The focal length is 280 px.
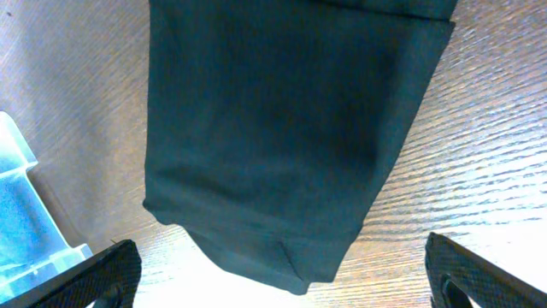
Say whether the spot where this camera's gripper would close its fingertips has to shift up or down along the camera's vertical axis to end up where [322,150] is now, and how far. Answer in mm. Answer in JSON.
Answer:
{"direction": "up", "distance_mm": 36}

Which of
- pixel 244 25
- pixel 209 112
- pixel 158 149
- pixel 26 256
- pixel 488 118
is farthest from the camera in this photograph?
pixel 26 256

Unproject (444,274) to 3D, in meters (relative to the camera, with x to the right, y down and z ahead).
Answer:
(0.052, 0.036, 0.082)

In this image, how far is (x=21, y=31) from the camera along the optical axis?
0.251m

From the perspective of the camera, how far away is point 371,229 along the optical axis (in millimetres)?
171

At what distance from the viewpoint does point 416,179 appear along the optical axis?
0.500ft

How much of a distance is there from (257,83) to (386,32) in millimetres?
70

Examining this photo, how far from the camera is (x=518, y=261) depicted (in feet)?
0.473

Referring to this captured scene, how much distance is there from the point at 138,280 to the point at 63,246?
0.314m

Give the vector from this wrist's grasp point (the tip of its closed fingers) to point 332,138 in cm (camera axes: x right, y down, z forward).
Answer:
(3.4, -4.3, 5.5)

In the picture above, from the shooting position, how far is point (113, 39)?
0.210 meters

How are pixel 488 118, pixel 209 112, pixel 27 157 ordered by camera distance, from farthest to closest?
pixel 27 157
pixel 209 112
pixel 488 118

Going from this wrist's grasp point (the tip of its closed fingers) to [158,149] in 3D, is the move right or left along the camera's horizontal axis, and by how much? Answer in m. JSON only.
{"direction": "left", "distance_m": 0.081}

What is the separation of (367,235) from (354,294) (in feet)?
0.158

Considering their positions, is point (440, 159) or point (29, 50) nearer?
point (440, 159)

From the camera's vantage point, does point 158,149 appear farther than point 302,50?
Yes

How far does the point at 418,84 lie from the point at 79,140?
0.936ft

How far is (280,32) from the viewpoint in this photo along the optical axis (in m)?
0.146

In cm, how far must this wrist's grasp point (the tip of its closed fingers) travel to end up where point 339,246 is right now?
9.1

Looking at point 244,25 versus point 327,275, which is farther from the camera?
point 327,275

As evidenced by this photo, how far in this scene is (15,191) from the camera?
309 mm

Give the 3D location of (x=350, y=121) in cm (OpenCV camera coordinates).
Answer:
(4.2, -1.6, 14.5)

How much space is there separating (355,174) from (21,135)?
354 mm

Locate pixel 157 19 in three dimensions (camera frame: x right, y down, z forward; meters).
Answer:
(-0.072, -0.085, 0.176)

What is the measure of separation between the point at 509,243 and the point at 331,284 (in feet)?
0.351

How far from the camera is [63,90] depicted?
0.251 m

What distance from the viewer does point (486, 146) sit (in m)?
0.135
